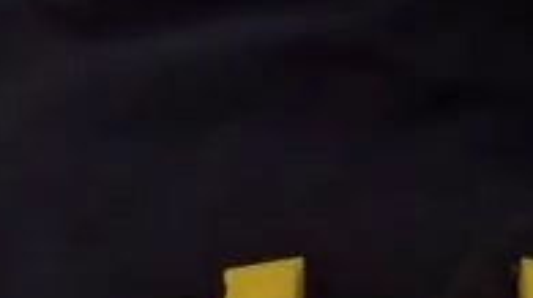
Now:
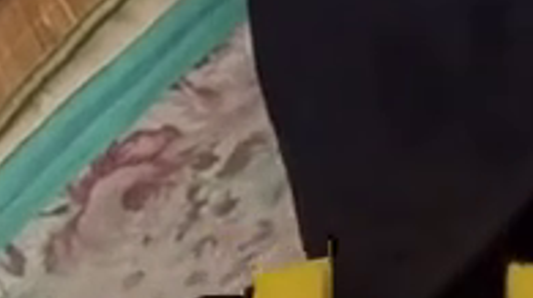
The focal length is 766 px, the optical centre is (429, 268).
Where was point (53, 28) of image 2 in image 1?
out of view
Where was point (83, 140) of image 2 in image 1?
out of view
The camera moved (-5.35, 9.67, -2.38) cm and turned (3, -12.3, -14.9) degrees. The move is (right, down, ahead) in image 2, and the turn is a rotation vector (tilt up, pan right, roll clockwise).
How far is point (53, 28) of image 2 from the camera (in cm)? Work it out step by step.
In image 1: out of view, so can't triangulate
Depth: about 37.5 cm
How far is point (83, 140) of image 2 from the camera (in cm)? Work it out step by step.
In image 1: out of view, so can't triangulate
Depth: about 39.1 cm
